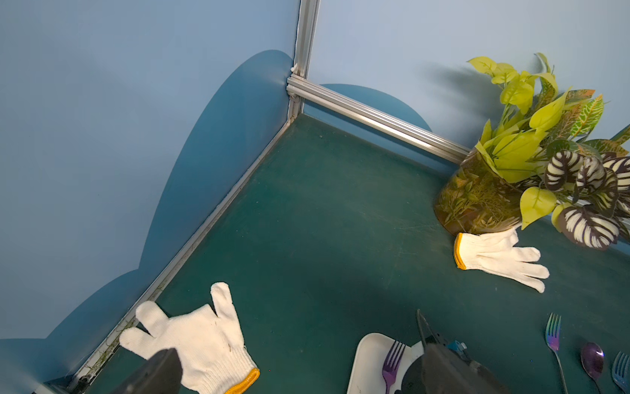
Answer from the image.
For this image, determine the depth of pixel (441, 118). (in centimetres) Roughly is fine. From the viewpoint of this photo, pixel (441, 118) is 61 cm away.
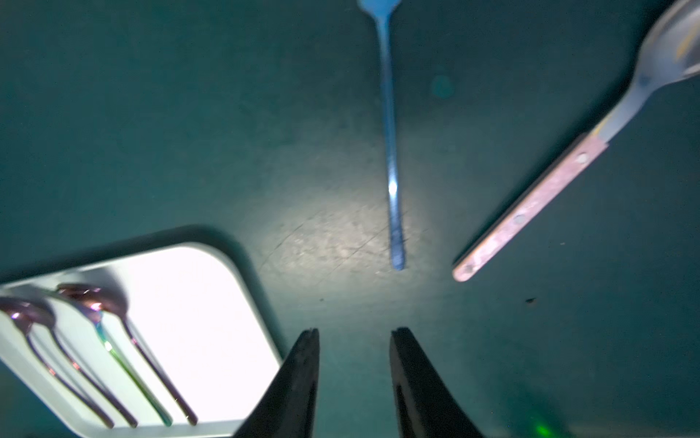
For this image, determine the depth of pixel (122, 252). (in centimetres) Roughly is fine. From the viewpoint of this photo, pixel (122, 252) is 21 cm away.
